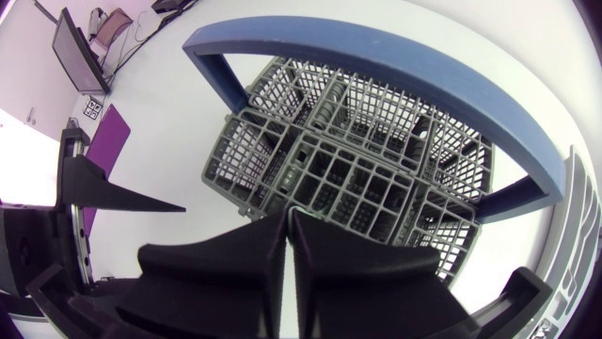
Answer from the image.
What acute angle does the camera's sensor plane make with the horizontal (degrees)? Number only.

19

